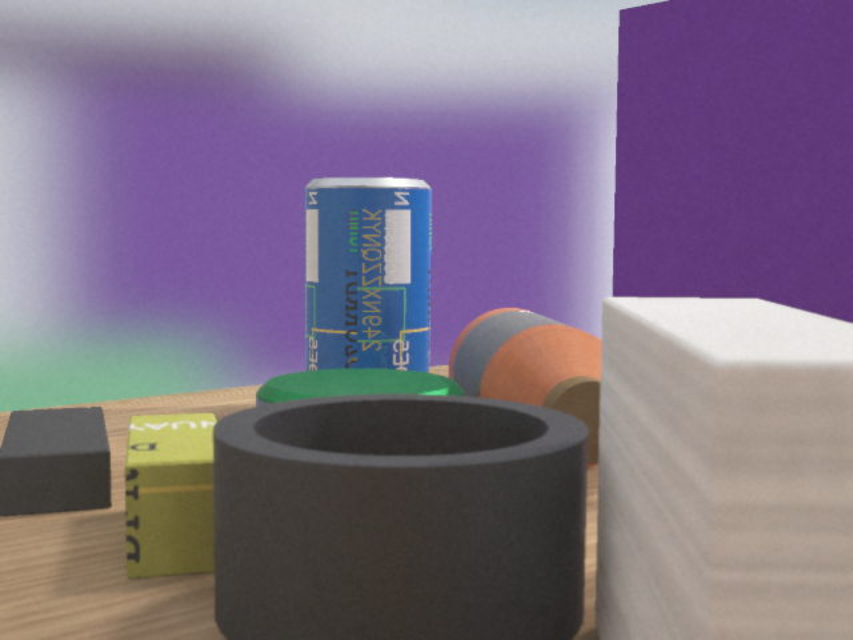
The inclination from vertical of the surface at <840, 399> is 0°.
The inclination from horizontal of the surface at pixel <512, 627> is 90°.
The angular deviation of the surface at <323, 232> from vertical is 0°.
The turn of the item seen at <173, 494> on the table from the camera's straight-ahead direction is 15°.
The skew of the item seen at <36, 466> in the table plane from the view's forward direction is 19°.
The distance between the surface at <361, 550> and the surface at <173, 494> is 3.5 in.
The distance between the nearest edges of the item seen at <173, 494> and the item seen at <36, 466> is 0.3 in.
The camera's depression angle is 5°.
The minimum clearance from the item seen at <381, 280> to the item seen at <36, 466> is 4.8 in.
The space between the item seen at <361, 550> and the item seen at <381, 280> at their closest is 8.1 in.
